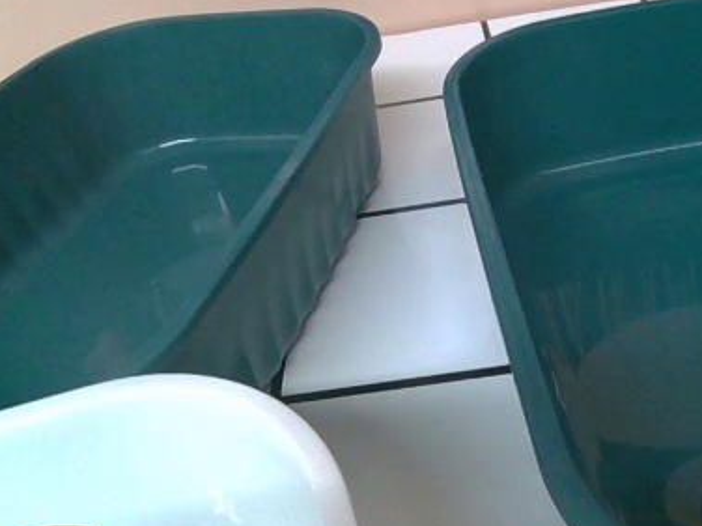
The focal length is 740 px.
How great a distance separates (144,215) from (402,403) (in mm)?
175

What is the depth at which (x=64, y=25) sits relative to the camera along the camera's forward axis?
481mm

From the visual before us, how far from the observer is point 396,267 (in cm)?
28.7

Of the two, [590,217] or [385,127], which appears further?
[385,127]

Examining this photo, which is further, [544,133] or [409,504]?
[544,133]

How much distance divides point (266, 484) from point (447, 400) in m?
0.085

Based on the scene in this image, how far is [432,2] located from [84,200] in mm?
238

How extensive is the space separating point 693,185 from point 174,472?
0.737 feet

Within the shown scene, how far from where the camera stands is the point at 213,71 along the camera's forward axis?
37.1cm

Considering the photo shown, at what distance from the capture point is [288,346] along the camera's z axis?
0.254 m

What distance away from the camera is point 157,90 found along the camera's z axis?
0.387m

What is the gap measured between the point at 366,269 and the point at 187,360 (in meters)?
0.115

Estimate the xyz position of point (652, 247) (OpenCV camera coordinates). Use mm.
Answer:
(111, -6, 259)

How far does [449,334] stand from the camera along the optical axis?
0.828ft

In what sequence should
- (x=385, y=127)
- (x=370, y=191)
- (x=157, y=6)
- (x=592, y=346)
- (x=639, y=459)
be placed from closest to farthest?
(x=639, y=459) < (x=592, y=346) < (x=370, y=191) < (x=385, y=127) < (x=157, y=6)

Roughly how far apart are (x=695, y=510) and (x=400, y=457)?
0.083 meters

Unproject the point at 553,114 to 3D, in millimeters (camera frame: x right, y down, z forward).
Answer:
(82, -60, 291)

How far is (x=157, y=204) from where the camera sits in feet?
1.172

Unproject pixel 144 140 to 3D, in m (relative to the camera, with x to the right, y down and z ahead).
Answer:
(-0.105, -0.063, 0.398)

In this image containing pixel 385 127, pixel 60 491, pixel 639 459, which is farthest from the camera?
pixel 385 127

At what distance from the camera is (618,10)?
27.3 centimetres

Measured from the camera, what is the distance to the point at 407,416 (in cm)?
22.8

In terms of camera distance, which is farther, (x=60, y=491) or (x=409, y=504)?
(x=409, y=504)
